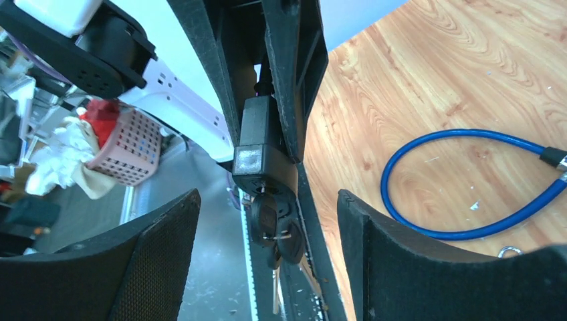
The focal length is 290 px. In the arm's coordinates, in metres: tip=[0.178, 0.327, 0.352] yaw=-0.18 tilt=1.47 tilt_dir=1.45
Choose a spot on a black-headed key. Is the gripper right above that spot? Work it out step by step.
Black-headed key: at (290, 244)
Spot straight below the gripper: (269, 196)
Offset right in the image ≈ -0.004 m
Offset up in the image ≈ -0.016 m
Image right, in the arm's axes = (cos(yaw), sin(yaw)) = (cos(-0.18), sin(-0.18)) = (0.984, -0.179)
Image up, in the arm's axes = (-sin(yaw), cos(yaw)) = (0.179, 0.984)
Move = offset right × image right + offset up × image up = -0.004 × (0.984, -0.179) + (-0.016) × (0.179, 0.984) = (-0.007, -0.015) m
Goal = tip + move = (0.178, 0.327) + (-0.007, -0.015) = (0.171, 0.312) m
Distance to move = √((-0.007)² + (-0.015)²) = 0.017 m
Lined up (within 0.02 m)? 0.017 < 0.02, so yes
